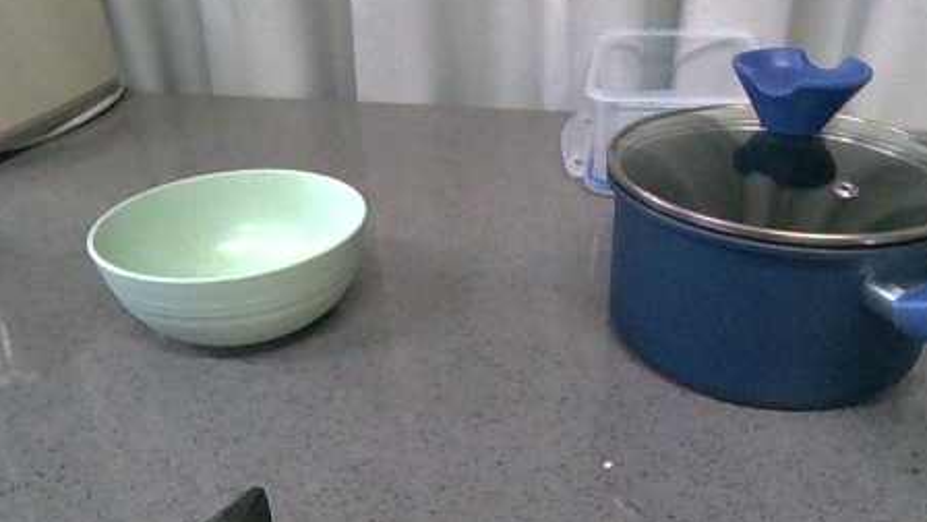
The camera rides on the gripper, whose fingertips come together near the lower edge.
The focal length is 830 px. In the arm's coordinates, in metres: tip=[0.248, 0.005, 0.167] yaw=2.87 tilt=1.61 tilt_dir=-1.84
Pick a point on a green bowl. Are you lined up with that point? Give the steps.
Green bowl: pixel (222, 255)
Where the gripper would land, going straight down: below the image
Gap right in the image ≈ -0.188 m
Gap up in the image ≈ 0.359 m
Image right, in the arm's axes = (cos(yaw), sin(yaw)) = (cos(2.87), sin(2.87)) = (-0.963, 0.268)
Image up, in the arm's axes = (-sin(yaw), cos(yaw)) = (-0.268, -0.963)
Move = gap right * image right + gap up * image up = -0.188 * (-0.963, 0.268) + 0.359 * (-0.268, -0.963) = (0.085, -0.396) m
Goal = tip + move = (0.248, 0.005) + (0.085, -0.396) = (0.333, -0.391) m
Length of the move = sqrt(0.085^2 + (-0.396)^2) = 0.405 m
Lined up (within 0.02 m)? 0.405 >= 0.02, so no
